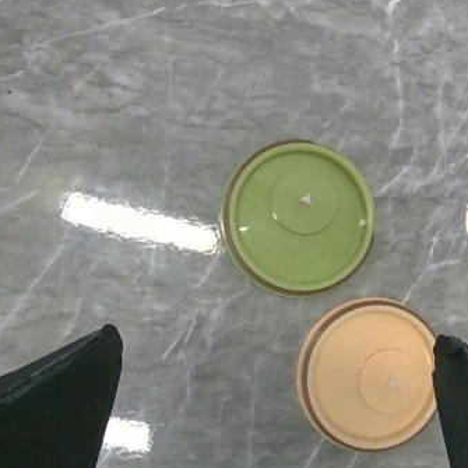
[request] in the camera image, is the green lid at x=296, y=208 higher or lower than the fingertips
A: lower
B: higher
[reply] B
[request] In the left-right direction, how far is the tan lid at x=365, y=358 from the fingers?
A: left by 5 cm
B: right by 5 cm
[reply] B
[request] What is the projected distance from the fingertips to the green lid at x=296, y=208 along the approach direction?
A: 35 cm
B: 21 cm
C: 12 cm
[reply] B
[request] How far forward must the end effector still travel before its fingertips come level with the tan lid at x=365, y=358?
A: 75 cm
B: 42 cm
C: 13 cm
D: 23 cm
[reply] C
